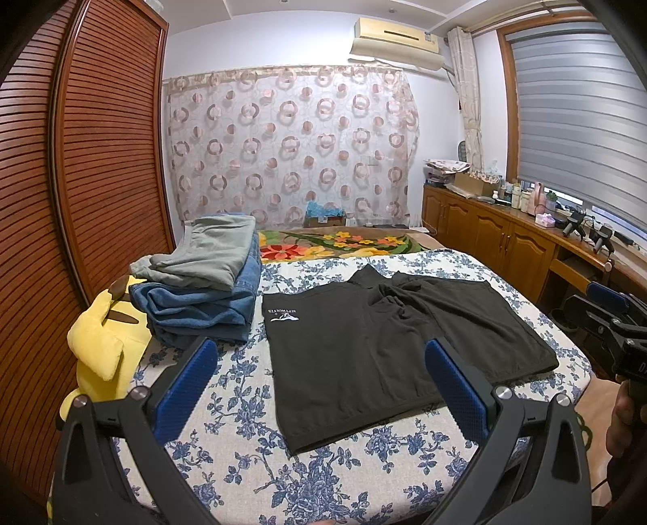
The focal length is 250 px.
How far would I have to move to get from the blue-flowered bed cover at [242, 412] to pixel [392, 183] in a straight line? I need it in m. Tell me briefly. -> It's about 2.26 m.
Which has more distance from the camera: pixel [392, 183] or pixel [176, 452]? Tell me briefly. -> Pixel [392, 183] sits farther back.
how much deeper in the frame is pixel [195, 93] than the blue-flowered bed cover at [242, 412]
I need it in m. Tell me briefly. -> Roughly 1.34 m farther from the camera.
How far apart, point to point, are pixel [451, 168] and pixel [241, 108]? I need it in m. Tell me briefly. -> Roughly 1.88 m in a straight line.
Where along the depth axis is pixel [451, 168], counting from the camera? I need it in m. Tell me briefly. -> About 1.83 m.
